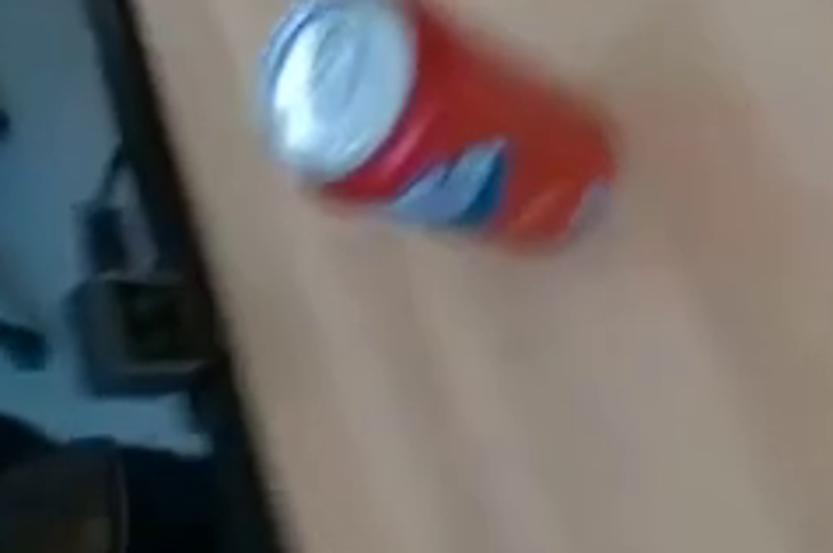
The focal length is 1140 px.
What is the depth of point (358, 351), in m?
0.446
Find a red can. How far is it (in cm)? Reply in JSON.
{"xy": [418, 120], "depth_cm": 29.9}
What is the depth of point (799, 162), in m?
0.358
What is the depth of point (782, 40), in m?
0.364
